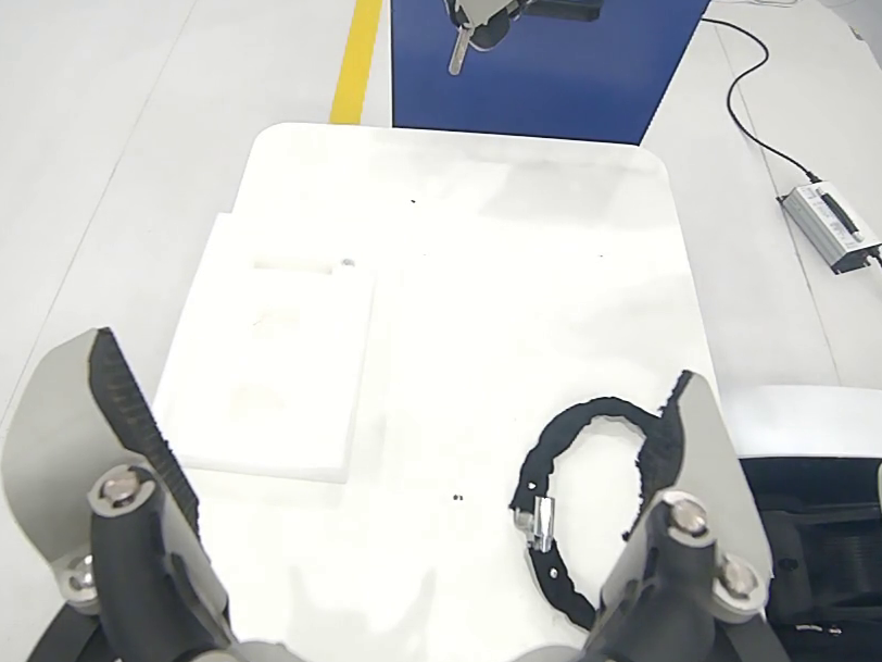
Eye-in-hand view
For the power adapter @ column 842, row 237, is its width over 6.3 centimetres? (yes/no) Yes.
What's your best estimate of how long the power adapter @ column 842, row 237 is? ~29.0 centimetres.
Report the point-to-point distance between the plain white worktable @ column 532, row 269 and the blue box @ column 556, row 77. ~30.7 centimetres.
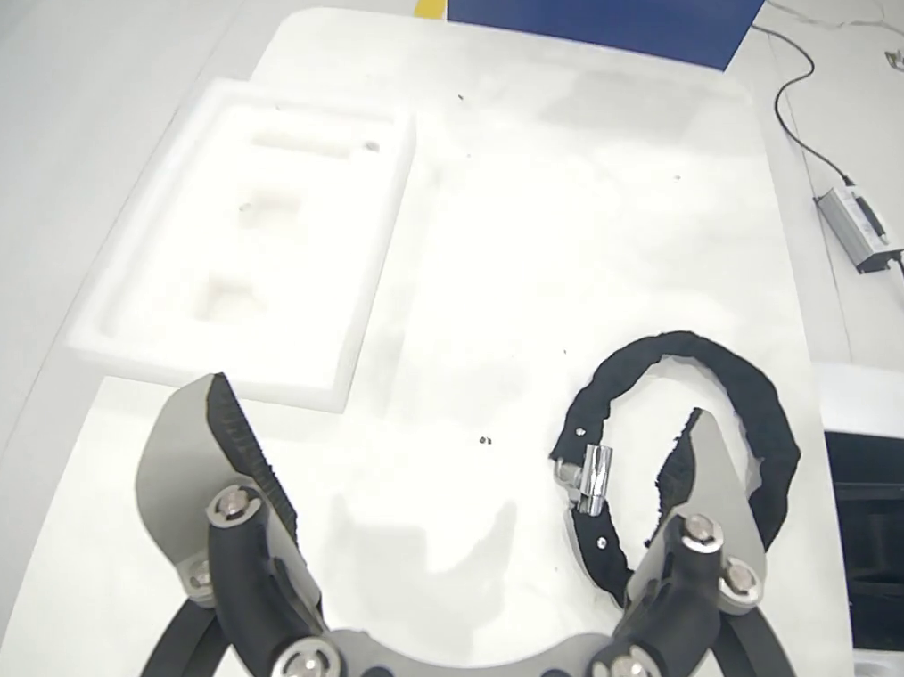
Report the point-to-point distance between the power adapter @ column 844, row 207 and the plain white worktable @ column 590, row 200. ~136.1 centimetres.
